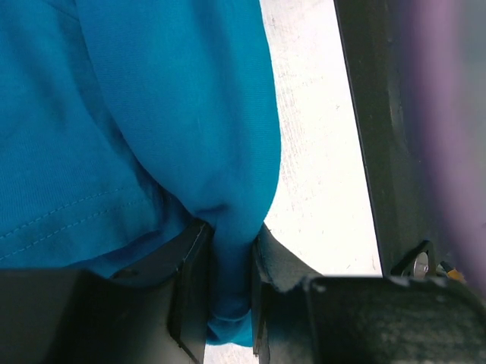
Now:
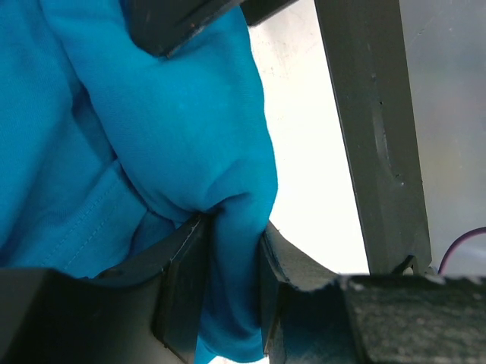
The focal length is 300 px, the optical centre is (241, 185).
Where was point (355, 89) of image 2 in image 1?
[369, 53]
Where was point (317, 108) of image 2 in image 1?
[325, 70]
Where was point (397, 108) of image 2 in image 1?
[416, 78]
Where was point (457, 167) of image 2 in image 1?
[482, 151]
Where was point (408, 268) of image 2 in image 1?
[423, 253]
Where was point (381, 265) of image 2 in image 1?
[392, 251]
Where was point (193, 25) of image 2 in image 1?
moved
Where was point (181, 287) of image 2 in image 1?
on the gripper
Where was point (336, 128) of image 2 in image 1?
[345, 94]
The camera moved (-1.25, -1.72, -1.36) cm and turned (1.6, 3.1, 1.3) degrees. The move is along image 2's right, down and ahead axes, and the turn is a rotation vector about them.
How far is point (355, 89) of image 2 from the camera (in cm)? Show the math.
Match in image 1: (369, 53)
Lens distortion: small
With the camera's turn undone = (369, 53) rotated by (-1.6, -3.1, -1.3) degrees = (346, 63)
Parallax in y = 63 − 89 = -26 px
Pixels from centre = 63 − 185 = -122 px
Depth = (focal length × move down − pixels from centre × move ahead) / parallax = (300 × (-1.72) − (-122) × (-1.36)) / (-26) = (-516 − 165.92) / (-26) = -681.92 / (-26) = 26.2 cm
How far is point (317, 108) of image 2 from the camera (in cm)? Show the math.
Match in image 1: (325, 70)
Lens distortion: small
With the camera's turn undone = (325, 70) rotated by (-1.6, -3.1, -1.3) degrees = (305, 79)
Parallax in y = 79 − 108 = -29 px
Pixels from centre = 79 − 185 = -106 px
Depth = (focal length × move down − pixels from centre × move ahead) / parallax = (300 × (-1.72) − (-106) × (-1.36)) / (-29) = (-516 − 144.16) / (-29) = -660.16 / (-29) = 22.8 cm
